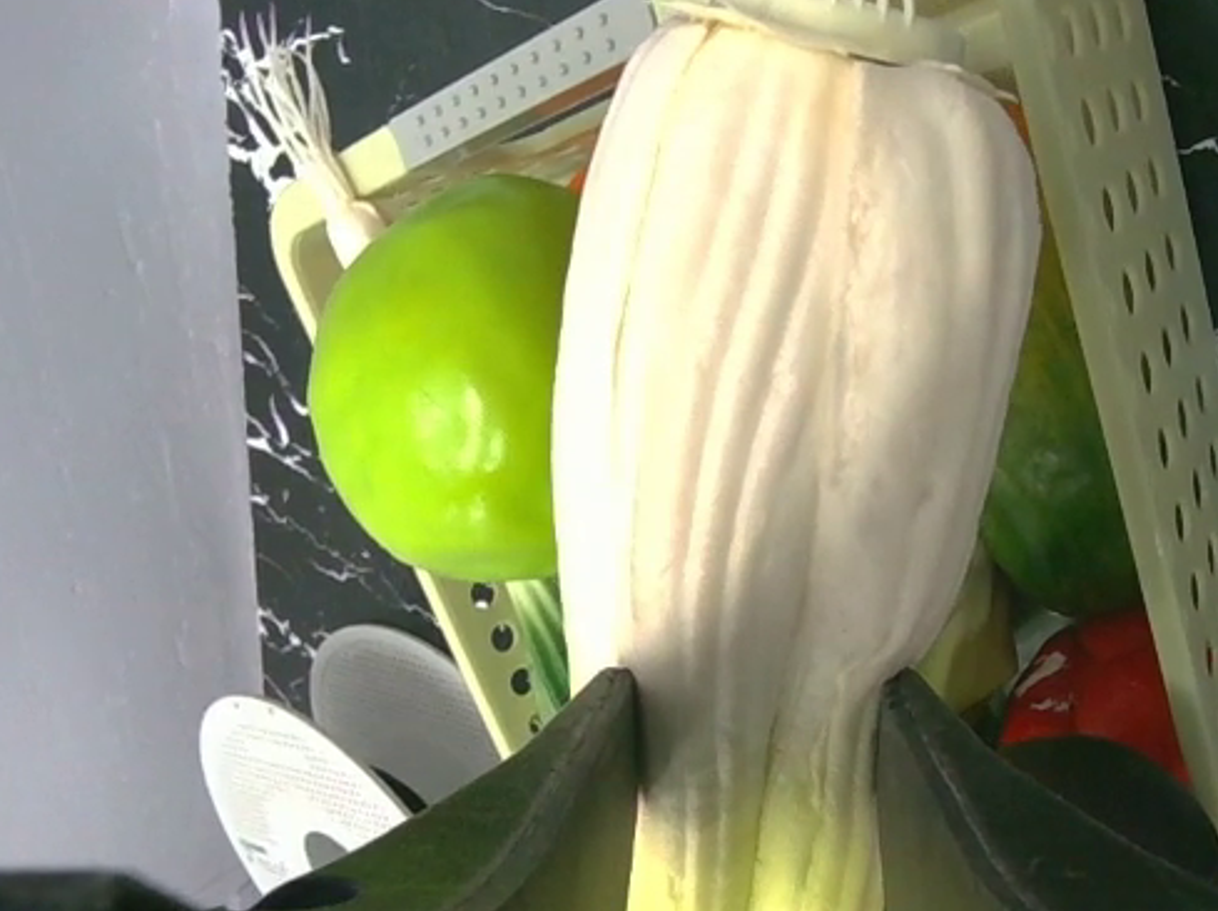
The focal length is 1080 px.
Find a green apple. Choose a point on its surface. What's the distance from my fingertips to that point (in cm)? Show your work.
Where the fingertips would meet: pixel (757, 692), depth ≈ 14.9 cm
Green apple: pixel (442, 317), depth ≈ 18.8 cm
Ahead = object depth − fingertip depth = 18.8 − 14.9 = 3.9 cm
Right of the fingertips ≈ -5.5 cm
Down from the fingertips ≈ -6.0 cm
Total distance = √(ahead² + right² + down²) = √(3.9² + (-5.5)² + (-6.0)²) = 9.0 cm
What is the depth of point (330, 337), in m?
0.20
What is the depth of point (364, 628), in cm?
50.2
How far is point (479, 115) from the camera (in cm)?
21.6
